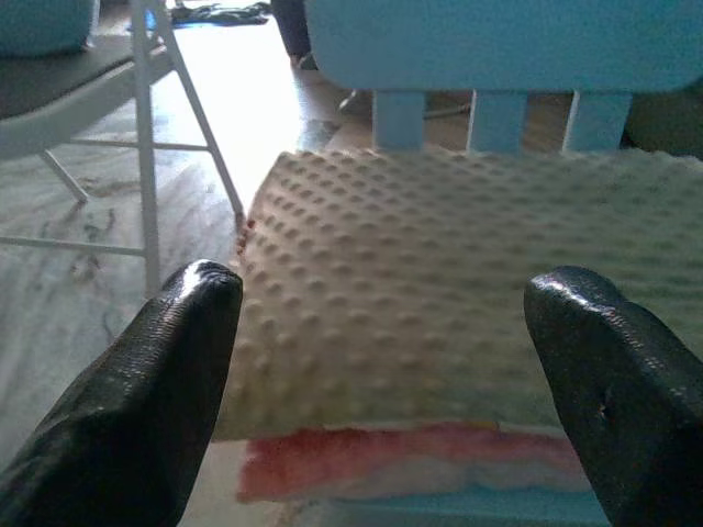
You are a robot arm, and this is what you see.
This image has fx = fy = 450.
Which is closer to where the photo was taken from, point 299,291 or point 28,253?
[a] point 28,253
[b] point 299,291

[b]

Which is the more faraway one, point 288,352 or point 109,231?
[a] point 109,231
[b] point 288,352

[a]

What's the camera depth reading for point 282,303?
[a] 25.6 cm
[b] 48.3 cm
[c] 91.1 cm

[a]

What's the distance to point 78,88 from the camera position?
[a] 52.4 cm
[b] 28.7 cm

[a]

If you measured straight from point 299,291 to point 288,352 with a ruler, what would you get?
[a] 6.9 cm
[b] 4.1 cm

[b]

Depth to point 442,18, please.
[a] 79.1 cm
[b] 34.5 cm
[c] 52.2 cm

[b]

